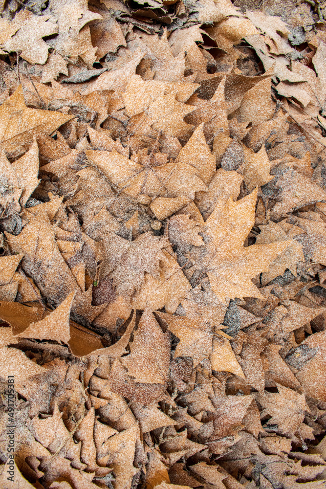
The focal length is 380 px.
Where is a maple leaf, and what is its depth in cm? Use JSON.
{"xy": [151, 92], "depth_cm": 56.7}
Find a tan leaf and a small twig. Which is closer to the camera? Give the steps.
Tan leaf: pixel (148, 352), depth ≈ 50.9 cm
Small twig: pixel (33, 85), depth ≈ 59.2 cm
Depths: 50.9 < 59.2
Closer to the camera: tan leaf
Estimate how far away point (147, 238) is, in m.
0.527
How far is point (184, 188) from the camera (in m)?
0.551
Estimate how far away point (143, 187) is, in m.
0.545
